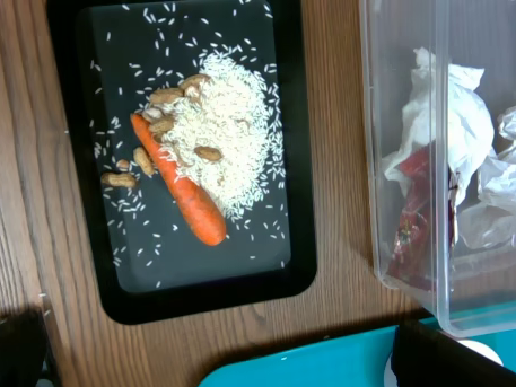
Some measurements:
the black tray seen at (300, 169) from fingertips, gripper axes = 7.4 cm to the right; 4.9 cm down; 24.9 cm forward
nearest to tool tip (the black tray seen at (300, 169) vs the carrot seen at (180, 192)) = the carrot
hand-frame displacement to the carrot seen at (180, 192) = 3.3 cm to the left; 5.3 cm down; 20.7 cm forward
